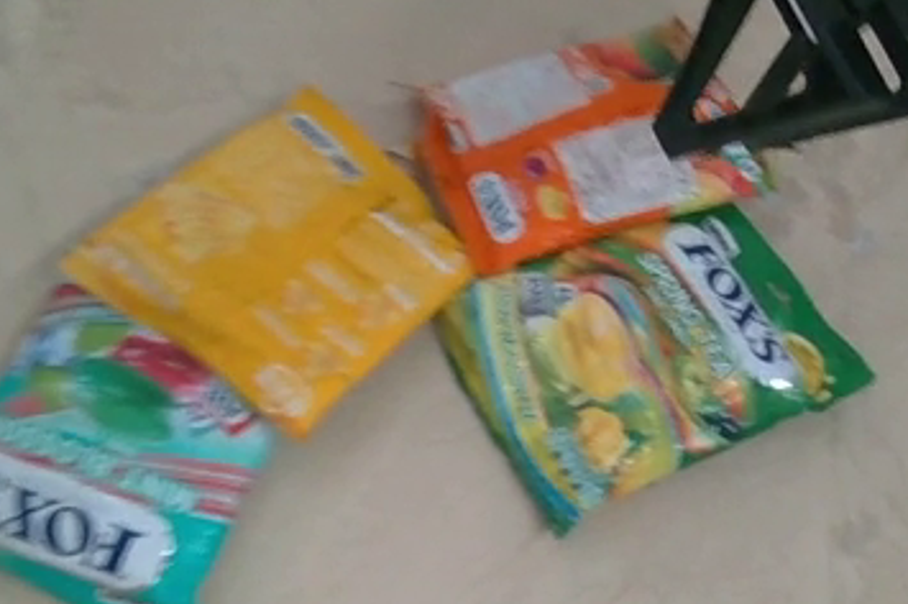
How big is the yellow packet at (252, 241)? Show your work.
Real size ≈ 13.0 cm
Endpoints: (183, 166), (371, 369)
Size in the image = √((371 - 183)² + (369 - 166)²) = 277 px
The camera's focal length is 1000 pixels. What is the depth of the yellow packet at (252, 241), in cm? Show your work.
Depth = focal length · real size / size in the image = 1000 · 13.0 / 277 = 46.9 cm
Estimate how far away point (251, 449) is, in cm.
42.7
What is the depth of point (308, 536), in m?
0.434
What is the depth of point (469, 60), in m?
0.552
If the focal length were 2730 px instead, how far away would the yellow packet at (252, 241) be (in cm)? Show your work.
Depth = focal length · real size / size in the image = 2730 · 13.0 / 277 = 128.1 cm
